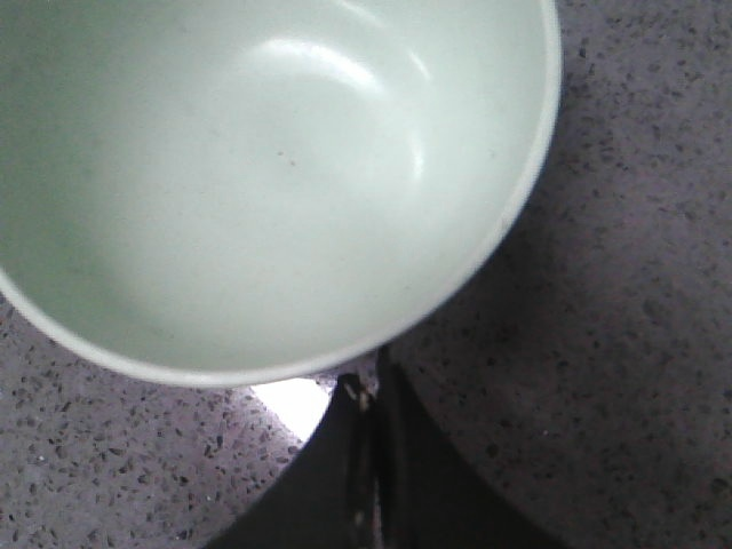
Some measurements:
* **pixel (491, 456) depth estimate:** 0.15 metres
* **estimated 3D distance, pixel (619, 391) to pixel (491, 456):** 0.04 metres
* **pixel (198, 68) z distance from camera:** 0.17 metres
